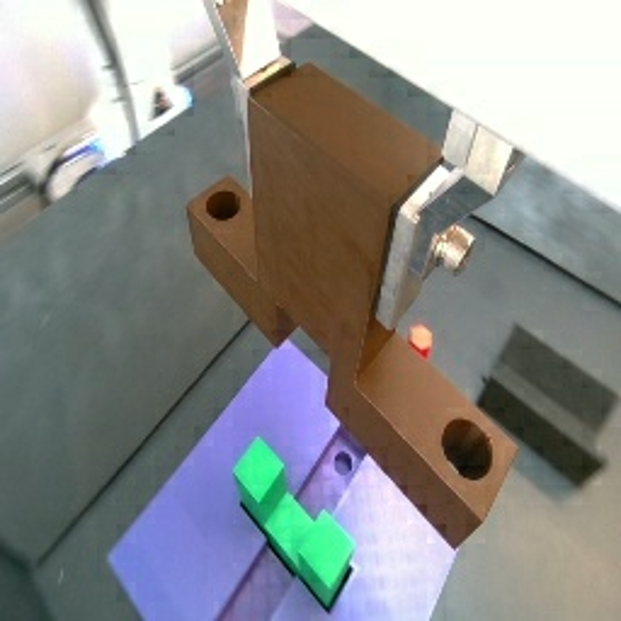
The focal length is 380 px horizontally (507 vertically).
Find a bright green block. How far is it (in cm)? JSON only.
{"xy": [326, 551], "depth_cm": 27.4}
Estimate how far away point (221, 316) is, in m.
0.478
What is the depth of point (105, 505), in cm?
39.6
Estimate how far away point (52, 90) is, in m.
0.731
